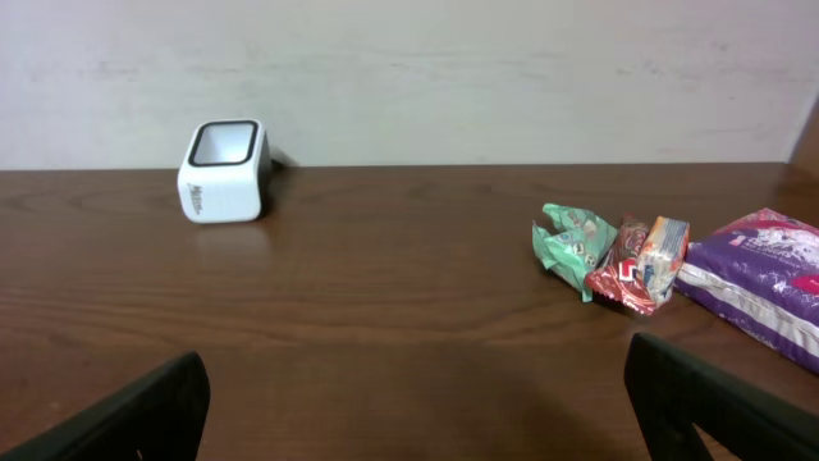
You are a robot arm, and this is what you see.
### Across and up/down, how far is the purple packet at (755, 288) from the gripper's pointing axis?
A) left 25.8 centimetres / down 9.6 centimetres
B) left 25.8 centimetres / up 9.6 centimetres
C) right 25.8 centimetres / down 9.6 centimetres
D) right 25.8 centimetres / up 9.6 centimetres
C) right 25.8 centimetres / down 9.6 centimetres

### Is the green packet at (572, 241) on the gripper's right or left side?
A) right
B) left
A) right

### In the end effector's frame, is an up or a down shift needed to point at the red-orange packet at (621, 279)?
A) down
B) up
A) down

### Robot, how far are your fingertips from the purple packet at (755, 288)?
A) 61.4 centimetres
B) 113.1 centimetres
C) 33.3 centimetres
C) 33.3 centimetres

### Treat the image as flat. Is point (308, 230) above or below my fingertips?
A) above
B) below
A) above

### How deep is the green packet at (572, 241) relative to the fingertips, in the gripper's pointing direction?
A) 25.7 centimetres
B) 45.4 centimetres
A) 25.7 centimetres

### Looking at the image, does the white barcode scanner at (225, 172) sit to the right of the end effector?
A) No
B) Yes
A) No

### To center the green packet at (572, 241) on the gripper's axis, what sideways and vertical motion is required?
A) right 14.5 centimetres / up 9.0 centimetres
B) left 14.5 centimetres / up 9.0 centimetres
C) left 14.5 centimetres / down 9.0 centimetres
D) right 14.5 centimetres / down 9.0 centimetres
D) right 14.5 centimetres / down 9.0 centimetres

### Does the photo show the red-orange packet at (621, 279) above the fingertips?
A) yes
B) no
A) yes

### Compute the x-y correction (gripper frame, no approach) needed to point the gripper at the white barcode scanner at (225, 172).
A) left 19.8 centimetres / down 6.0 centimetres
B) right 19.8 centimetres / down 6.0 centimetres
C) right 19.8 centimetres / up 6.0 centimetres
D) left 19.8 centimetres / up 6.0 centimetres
A) left 19.8 centimetres / down 6.0 centimetres

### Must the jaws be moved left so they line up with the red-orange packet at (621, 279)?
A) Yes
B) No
B) No

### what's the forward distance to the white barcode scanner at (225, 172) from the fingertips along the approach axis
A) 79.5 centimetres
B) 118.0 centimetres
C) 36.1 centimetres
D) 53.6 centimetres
C) 36.1 centimetres

